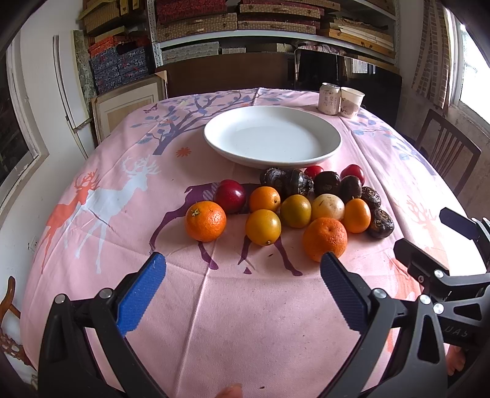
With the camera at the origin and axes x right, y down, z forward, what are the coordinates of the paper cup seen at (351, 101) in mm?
(305, -280, 408)
